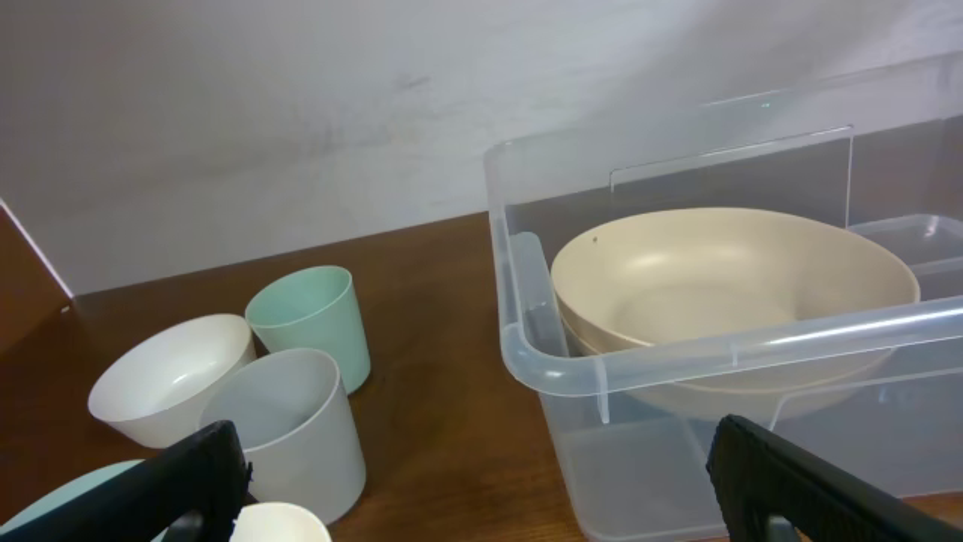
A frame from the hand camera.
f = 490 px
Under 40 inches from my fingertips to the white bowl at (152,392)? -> Yes.
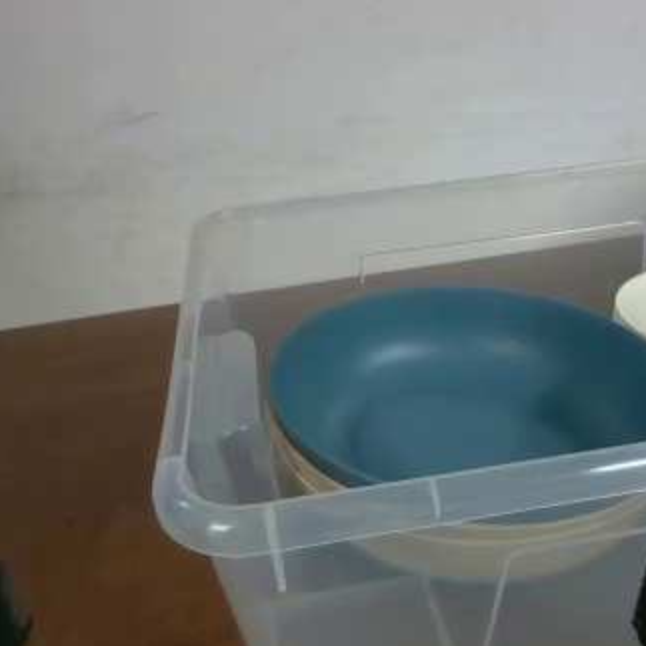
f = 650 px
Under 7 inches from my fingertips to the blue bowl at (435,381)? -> No.
